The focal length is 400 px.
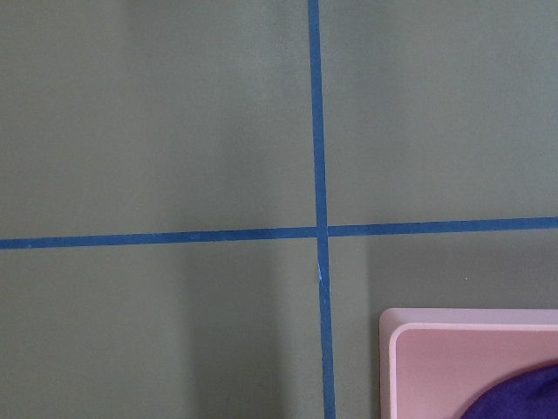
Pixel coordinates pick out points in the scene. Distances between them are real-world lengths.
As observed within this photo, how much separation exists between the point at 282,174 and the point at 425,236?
5.69 inches

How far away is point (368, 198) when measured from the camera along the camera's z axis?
14.70 inches

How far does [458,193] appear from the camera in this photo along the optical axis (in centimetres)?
36.7

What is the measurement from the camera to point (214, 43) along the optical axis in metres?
0.390

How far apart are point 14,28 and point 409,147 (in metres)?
0.413

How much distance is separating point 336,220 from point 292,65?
0.500ft

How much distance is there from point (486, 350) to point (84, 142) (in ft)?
1.395

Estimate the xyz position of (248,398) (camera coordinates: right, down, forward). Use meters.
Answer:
(-0.029, 0.178, 0.376)

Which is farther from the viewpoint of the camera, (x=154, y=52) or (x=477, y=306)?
(x=154, y=52)

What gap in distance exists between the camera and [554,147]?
36.1cm

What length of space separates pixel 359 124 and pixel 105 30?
10.53 inches

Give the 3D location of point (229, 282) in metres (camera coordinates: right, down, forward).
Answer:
(-0.047, 0.070, 0.382)

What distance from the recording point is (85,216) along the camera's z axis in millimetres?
395

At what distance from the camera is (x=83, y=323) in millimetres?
392

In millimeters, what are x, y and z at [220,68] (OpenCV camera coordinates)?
(-57, -135, 389)

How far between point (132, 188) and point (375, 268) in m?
0.245

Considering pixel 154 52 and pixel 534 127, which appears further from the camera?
pixel 154 52

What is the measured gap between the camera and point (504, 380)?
13.95 inches

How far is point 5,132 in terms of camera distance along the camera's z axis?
40.5 cm

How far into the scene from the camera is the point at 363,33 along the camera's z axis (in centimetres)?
37.9

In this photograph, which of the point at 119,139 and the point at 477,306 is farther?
the point at 119,139
